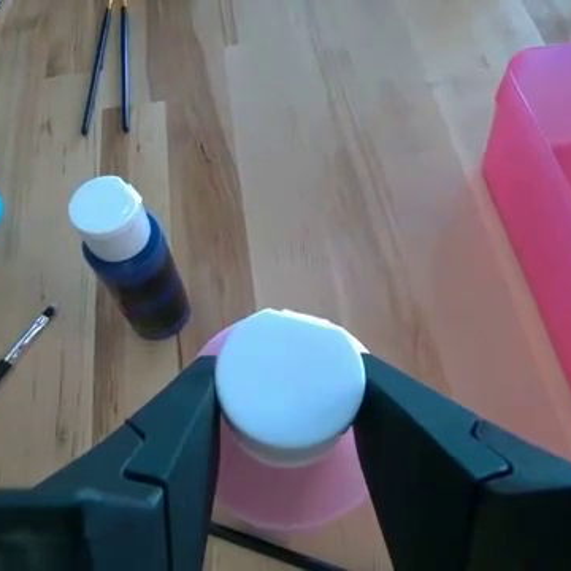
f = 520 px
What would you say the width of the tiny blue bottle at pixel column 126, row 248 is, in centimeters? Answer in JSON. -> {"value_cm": 3.1}
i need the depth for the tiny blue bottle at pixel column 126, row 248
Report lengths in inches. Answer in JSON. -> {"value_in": 7.8}
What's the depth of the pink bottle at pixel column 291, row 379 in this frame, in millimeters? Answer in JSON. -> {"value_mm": 90}
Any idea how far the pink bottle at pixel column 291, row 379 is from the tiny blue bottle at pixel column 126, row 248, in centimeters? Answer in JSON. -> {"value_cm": 12.5}
